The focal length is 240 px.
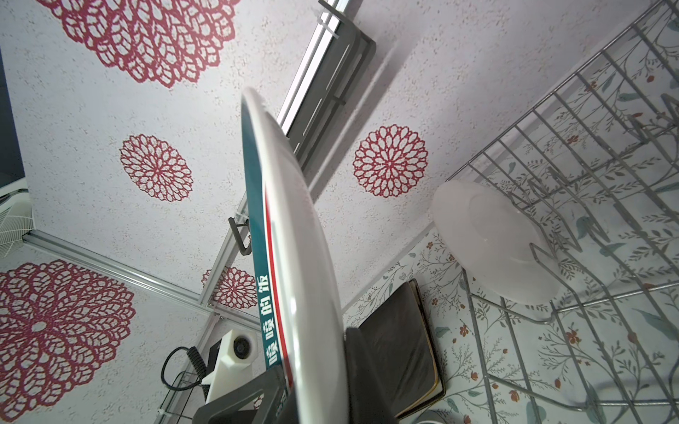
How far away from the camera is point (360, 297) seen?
727 mm

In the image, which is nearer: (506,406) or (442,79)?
(506,406)

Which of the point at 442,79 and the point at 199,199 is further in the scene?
the point at 199,199

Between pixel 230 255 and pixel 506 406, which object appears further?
pixel 230 255

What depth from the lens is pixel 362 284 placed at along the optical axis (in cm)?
76.9

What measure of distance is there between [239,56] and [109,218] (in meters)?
0.594

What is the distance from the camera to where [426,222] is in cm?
62.0

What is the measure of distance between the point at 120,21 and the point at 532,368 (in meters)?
0.813

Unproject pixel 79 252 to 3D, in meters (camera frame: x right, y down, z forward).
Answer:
(-0.803, 0.132, 0.735)

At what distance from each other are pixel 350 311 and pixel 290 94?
1.964 feet

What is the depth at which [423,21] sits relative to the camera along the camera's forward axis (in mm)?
409

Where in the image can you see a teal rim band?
(257, 221)

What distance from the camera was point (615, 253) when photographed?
0.887ft

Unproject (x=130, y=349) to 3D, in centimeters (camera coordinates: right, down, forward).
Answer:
(-58.8, 38.0, 67.2)

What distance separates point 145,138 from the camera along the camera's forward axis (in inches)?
21.27

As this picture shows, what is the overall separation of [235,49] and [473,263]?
50.8cm

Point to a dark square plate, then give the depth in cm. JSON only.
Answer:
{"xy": [400, 341], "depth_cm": 47.0}

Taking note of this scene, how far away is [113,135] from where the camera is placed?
53.9 cm

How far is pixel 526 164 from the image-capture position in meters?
0.424
